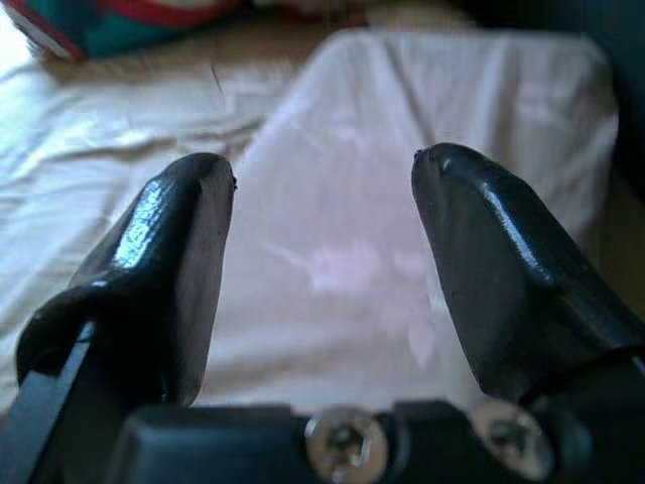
Out of pixel (x=275, y=277) and pixel (x=96, y=192), closest to the camera is pixel (x=275, y=277).
When pixel (x=176, y=219) and pixel (x=285, y=230) are compared by camera distance, the farther is pixel (x=285, y=230).
Looking through the camera, pixel (x=184, y=396) is about 6.9 centimetres away.
Seen from the camera, of pixel (x=339, y=139) and pixel (x=302, y=229) the further one is pixel (x=339, y=139).
From pixel (x=285, y=230) to pixel (x=96, y=192) it is 34.7 centimetres.
